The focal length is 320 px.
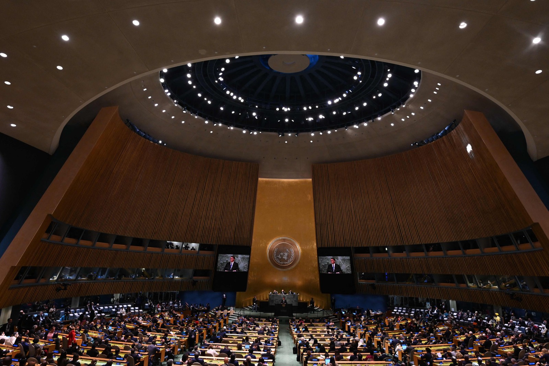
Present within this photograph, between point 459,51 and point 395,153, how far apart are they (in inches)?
505

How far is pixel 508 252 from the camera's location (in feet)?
45.5

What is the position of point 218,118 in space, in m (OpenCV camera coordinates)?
(-3.49, -4.03, 19.81)

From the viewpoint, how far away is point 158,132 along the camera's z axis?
19.4 m

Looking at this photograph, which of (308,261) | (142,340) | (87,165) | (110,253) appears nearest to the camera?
(142,340)

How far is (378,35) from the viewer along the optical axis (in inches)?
337

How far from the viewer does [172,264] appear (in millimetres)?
19859

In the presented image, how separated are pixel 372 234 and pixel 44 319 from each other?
18.2 m

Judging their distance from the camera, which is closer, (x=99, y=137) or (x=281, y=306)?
(x=99, y=137)

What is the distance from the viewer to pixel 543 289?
12883mm

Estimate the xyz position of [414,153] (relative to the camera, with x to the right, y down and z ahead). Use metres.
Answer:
(8.13, -1.73, 18.50)

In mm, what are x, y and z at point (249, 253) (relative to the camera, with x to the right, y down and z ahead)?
(-1703, 4751, 21531)

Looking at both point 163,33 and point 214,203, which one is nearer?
point 163,33

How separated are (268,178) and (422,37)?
18518 millimetres

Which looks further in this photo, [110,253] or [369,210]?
[369,210]

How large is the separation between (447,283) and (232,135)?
603 inches

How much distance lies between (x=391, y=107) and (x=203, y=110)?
35.3 ft

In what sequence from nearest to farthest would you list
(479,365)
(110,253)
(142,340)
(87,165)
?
1. (479,365)
2. (142,340)
3. (87,165)
4. (110,253)

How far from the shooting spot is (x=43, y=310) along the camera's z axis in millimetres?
15797

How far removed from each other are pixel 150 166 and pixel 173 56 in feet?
33.9

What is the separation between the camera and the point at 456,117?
1627 cm

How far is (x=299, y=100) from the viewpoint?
19.9m

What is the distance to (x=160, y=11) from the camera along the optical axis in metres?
7.66
